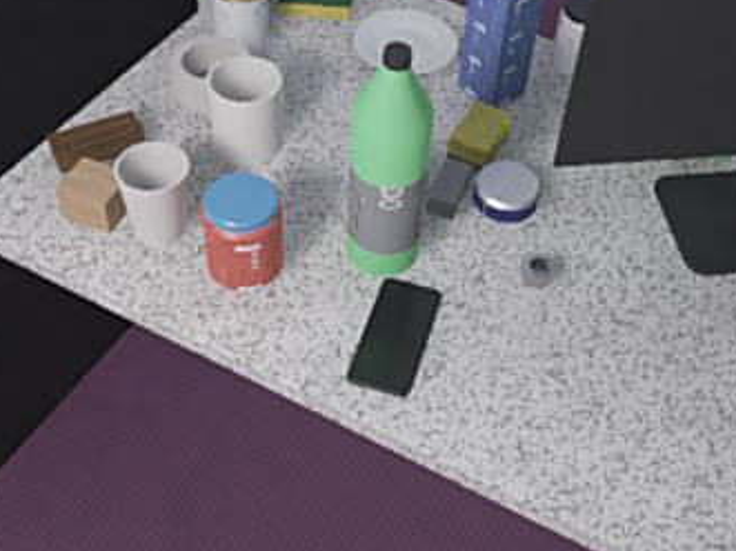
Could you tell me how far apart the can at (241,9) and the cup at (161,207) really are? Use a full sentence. A string stretched from the can at (241,9) to the cup at (161,207) would measure 0.35 m.
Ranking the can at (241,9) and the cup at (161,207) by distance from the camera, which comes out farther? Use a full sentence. Between the can at (241,9) and the cup at (161,207), the object deeper in the scene is the can.
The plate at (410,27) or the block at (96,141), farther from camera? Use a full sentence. When the plate at (410,27) and the block at (96,141) are compared by camera distance, the farther is the plate.
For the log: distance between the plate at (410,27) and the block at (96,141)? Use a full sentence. The estimated distance from the block at (96,141) to the plate at (410,27) is 0.50 m.
